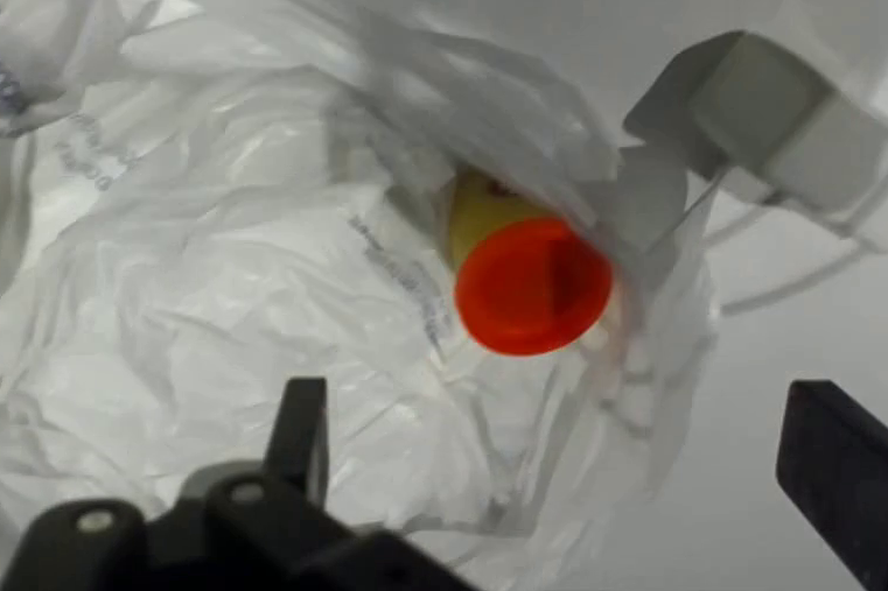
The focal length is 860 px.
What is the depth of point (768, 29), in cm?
29.1
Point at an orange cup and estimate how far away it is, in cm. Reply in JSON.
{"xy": [522, 269], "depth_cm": 27.4}
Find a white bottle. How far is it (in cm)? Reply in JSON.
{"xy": [830, 153], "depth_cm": 25.7}
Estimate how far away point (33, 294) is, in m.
0.29
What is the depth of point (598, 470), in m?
0.30
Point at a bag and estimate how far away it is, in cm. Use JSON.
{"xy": [207, 322], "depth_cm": 32.0}
